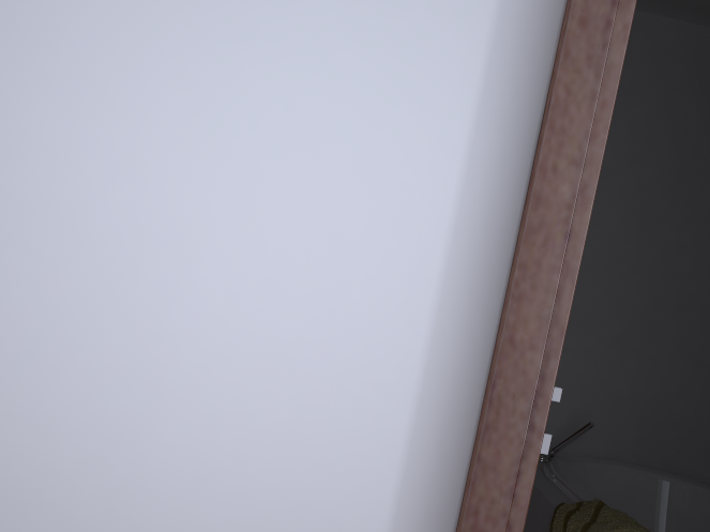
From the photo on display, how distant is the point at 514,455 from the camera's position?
1.19m

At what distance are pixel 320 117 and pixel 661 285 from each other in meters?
3.13

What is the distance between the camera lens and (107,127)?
3.82ft

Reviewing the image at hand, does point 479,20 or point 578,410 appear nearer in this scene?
point 479,20

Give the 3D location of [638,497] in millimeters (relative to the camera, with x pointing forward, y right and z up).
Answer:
(3891, 1150, -938)

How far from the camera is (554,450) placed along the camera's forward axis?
151 inches

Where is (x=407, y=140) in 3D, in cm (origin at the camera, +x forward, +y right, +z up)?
(120, 7, 16)

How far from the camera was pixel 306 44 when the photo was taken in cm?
118

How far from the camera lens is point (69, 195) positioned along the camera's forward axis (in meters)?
1.17

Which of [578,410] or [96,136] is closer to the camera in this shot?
[96,136]

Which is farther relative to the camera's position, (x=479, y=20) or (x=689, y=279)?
(x=689, y=279)

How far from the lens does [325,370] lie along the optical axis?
1.21 meters

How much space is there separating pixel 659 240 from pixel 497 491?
304 cm

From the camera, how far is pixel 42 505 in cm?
119

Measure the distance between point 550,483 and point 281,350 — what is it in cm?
252

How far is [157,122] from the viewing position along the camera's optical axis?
46.0 inches

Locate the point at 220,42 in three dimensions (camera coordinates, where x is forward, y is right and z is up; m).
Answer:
(1.17, -0.17, 0.28)

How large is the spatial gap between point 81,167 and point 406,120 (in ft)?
1.34

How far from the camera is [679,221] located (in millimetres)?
4007

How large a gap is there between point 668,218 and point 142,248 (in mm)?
3236

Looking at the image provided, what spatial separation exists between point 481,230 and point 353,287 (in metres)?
0.18
